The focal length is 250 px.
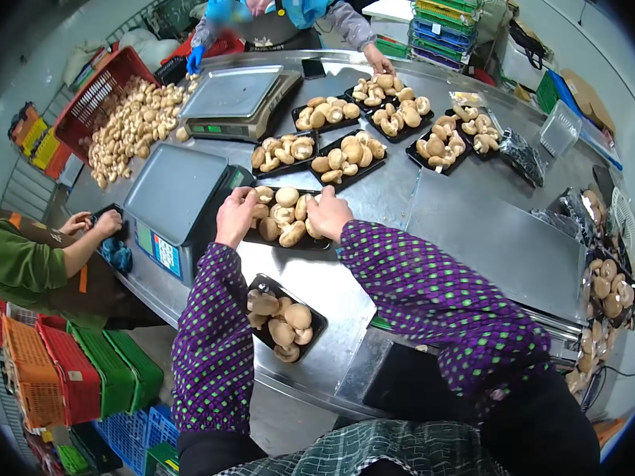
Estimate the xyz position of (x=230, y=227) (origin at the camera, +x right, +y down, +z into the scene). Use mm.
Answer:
(-147, -18, 396)

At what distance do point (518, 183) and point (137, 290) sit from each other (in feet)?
3.960

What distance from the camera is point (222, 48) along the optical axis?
1652 millimetres

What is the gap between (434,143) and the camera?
536mm

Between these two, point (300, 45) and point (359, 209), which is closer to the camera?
point (359, 209)

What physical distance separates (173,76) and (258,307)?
4.330 feet

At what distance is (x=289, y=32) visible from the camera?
728mm

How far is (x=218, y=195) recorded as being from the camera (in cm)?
56.6

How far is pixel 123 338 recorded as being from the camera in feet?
4.035

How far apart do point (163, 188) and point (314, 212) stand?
1.443 ft

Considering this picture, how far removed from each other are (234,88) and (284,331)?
0.743 metres

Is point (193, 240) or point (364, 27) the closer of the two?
point (193, 240)

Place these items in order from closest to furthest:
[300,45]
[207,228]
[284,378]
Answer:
[284,378]
[207,228]
[300,45]

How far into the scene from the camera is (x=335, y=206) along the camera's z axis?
0.399 meters

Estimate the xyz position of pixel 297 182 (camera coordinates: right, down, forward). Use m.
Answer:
(-0.052, -0.149, 0.640)

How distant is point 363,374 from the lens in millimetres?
375

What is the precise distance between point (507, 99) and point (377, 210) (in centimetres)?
87.1

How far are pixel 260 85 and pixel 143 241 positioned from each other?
0.598 metres

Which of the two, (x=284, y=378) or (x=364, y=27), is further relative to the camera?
(x=364, y=27)

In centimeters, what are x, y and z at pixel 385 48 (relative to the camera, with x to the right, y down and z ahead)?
(64.8, -177.0, 170.0)

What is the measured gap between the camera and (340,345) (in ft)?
1.625

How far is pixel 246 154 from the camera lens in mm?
749

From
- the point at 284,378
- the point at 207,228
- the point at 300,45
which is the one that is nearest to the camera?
the point at 284,378
